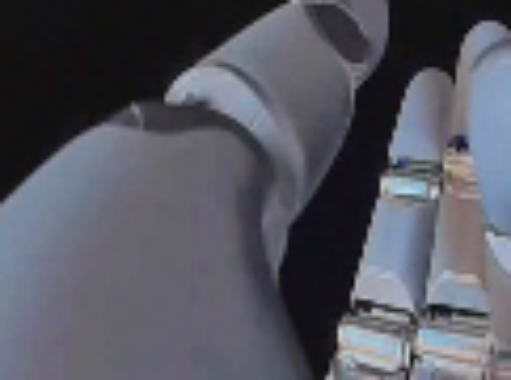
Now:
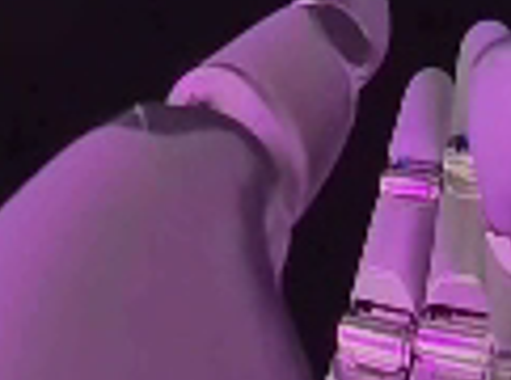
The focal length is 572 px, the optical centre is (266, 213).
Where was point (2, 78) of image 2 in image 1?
out of view
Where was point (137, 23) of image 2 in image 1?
[131, 32]
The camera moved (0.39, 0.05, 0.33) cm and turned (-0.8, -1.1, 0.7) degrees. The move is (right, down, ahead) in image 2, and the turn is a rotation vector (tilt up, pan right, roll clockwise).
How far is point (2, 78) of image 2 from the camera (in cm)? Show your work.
Match in image 1: out of view, so can't triangulate
Estimated depth ≈ 75.3 cm
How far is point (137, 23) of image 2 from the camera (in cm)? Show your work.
Match in image 1: (131, 32)
Lens distortion: too large to triangulate
Estimated depth ≈ 74.4 cm
